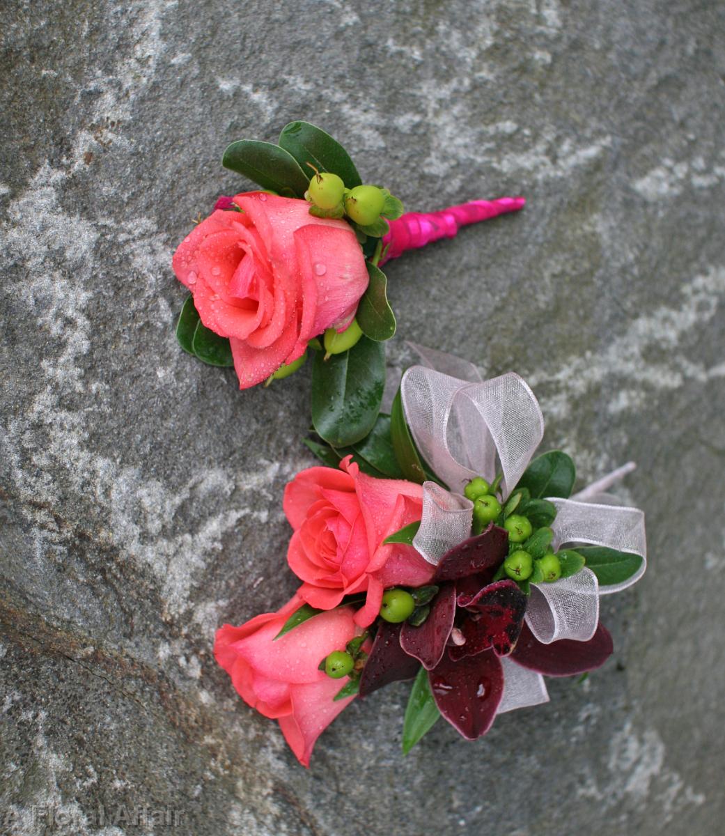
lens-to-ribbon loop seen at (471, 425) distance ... 13.5 in
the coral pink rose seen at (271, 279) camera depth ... 11.6 in
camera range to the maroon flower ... 12.4 in
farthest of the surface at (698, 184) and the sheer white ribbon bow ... the surface at (698, 184)
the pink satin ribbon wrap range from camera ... 14.0 in
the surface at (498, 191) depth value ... 14.8 in
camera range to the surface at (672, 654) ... 16.1 in
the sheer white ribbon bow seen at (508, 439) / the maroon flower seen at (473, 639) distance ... 2.2 in
